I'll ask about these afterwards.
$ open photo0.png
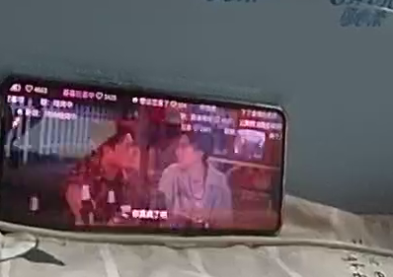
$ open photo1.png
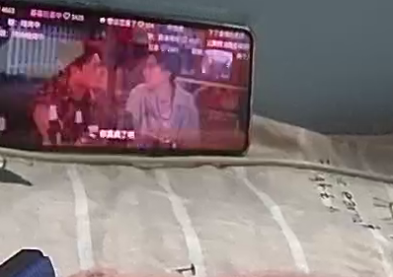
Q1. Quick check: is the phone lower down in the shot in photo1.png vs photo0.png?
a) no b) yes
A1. a

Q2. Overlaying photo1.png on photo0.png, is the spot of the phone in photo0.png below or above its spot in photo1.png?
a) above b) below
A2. b

